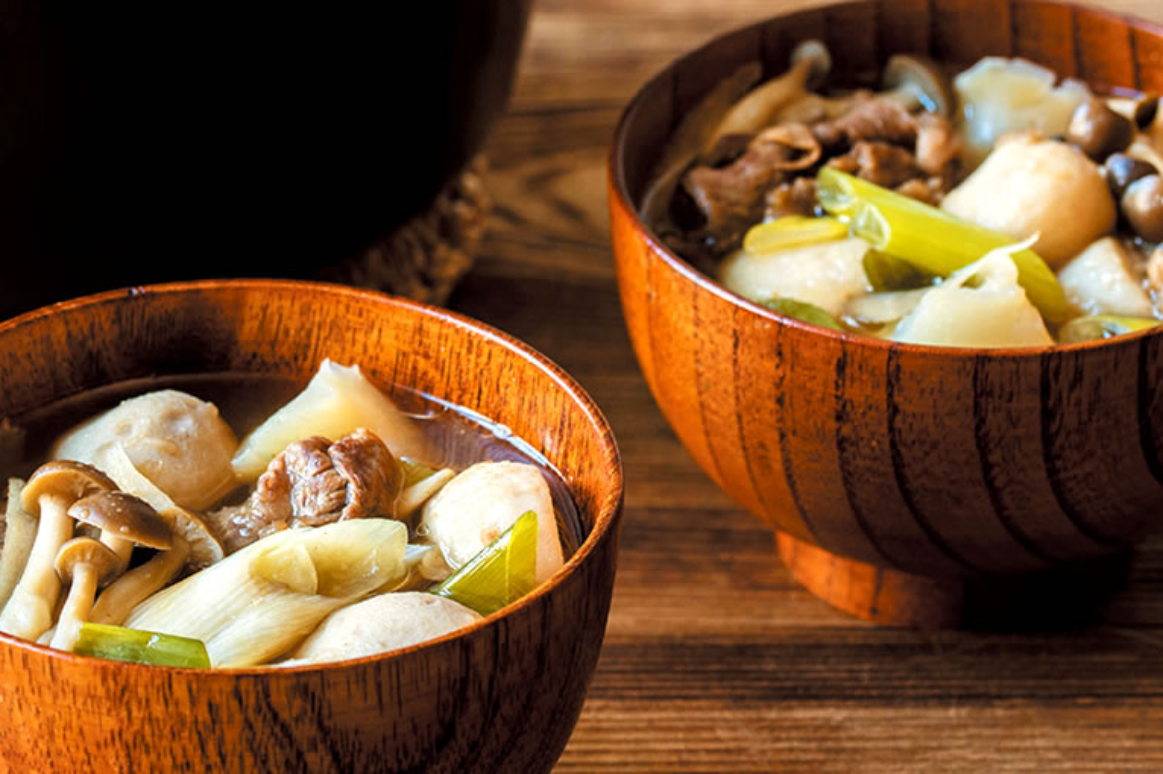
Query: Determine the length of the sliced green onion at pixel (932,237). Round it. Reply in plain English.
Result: The real-world length of the sliced green onion at pixel (932,237) comes to approximately 5 cm.
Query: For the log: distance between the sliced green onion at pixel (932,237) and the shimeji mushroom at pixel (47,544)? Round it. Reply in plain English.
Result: Straight-line distance, the sliced green onion at pixel (932,237) to the shimeji mushroom at pixel (47,544): 18 cm.
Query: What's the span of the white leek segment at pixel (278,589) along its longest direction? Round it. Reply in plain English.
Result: The real-world length of the white leek segment at pixel (278,589) comes to approximately 4 cm.
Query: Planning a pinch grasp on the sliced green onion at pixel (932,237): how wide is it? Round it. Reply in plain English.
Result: The sliced green onion at pixel (932,237) has a width of 1 cm.
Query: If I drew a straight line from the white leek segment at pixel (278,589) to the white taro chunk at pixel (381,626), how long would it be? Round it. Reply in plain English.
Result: The vector from the white leek segment at pixel (278,589) to the white taro chunk at pixel (381,626) has a length of 2 cm.
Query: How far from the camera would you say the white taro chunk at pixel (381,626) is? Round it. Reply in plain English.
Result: The white taro chunk at pixel (381,626) lies at roughly 42 cm from the camera.
